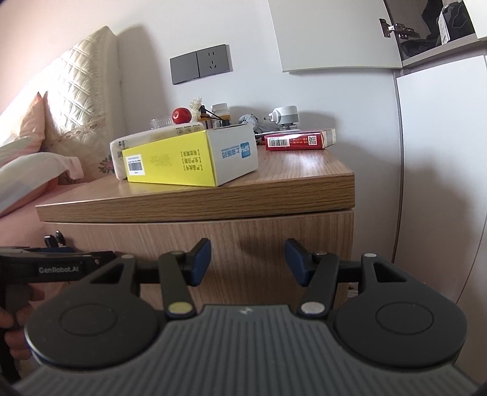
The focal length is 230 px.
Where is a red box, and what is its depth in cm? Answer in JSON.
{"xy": [313, 139], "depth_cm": 25.7}
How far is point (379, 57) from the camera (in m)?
0.455
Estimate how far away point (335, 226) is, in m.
0.156
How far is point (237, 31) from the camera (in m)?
0.521
